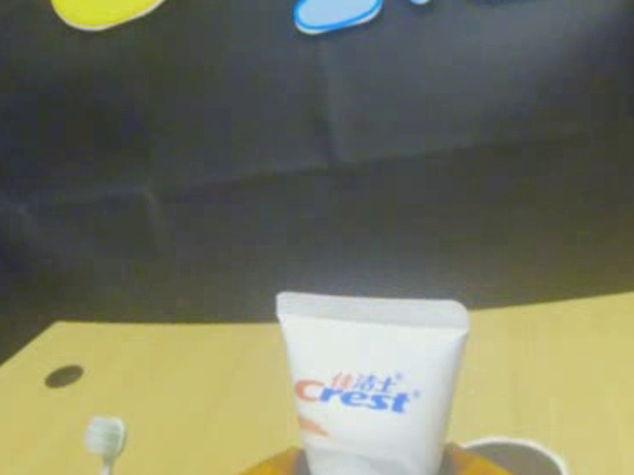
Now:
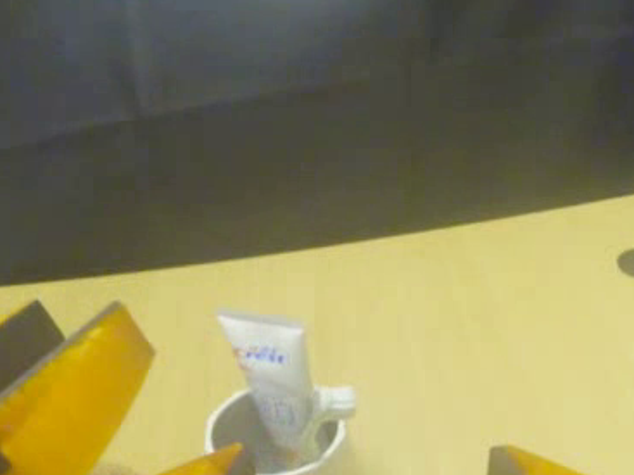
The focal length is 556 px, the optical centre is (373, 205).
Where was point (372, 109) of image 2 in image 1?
[576, 164]
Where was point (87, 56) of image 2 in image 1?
[283, 99]
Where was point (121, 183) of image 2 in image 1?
[313, 230]
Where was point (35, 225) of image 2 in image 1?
[216, 265]
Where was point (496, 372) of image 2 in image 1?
out of view
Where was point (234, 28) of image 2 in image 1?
[437, 77]
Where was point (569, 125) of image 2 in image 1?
out of view
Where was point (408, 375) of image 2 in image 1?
[611, 441]
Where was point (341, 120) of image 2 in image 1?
[544, 174]
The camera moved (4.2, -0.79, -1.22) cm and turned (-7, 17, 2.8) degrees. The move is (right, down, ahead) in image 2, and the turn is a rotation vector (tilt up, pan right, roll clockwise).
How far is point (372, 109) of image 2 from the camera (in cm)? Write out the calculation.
Match in image 1: (576, 164)
Lens distortion: too large to triangulate
Depth ≈ 62.1 cm
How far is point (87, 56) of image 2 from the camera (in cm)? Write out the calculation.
Match in image 1: (283, 99)
Lens distortion: too large to triangulate
Depth ≈ 56.6 cm
